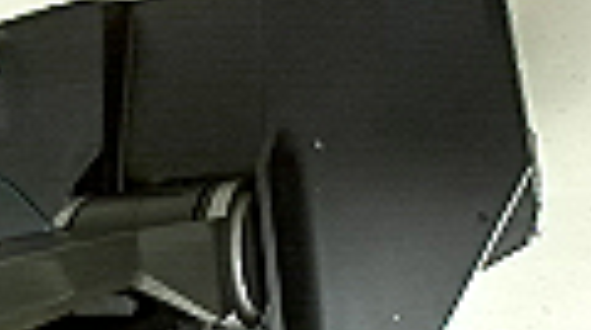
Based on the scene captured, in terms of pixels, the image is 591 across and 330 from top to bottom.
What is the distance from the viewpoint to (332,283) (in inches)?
15.40

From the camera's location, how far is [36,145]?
509mm

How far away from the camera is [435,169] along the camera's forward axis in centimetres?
38.9

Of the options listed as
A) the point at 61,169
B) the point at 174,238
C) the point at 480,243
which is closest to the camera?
the point at 174,238

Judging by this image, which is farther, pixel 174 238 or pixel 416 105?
pixel 416 105

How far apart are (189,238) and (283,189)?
0.123 m

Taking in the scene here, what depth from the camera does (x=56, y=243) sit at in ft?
0.715

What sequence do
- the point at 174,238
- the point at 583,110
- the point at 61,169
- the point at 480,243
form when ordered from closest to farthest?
the point at 174,238, the point at 480,243, the point at 61,169, the point at 583,110

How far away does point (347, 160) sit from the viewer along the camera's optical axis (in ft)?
1.323

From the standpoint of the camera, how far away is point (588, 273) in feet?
2.078

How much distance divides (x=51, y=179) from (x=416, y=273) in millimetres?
400

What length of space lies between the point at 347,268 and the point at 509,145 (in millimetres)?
174

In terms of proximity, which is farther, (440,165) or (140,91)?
(140,91)

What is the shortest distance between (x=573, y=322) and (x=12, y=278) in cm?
70.7

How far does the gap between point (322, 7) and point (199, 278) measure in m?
0.272

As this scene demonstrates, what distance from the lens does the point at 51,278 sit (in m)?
0.202

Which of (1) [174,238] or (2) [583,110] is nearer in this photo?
(1) [174,238]

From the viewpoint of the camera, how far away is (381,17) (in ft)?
1.345

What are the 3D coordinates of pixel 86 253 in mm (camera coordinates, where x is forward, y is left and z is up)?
(222, 105, -44)

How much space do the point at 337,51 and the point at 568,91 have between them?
1.346ft

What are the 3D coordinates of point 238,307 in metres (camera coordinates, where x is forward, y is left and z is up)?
(0.341, 0.043, -0.109)

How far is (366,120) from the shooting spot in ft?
1.326

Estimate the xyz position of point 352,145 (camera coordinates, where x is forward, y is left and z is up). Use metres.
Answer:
(0.404, -0.051, 0.018)
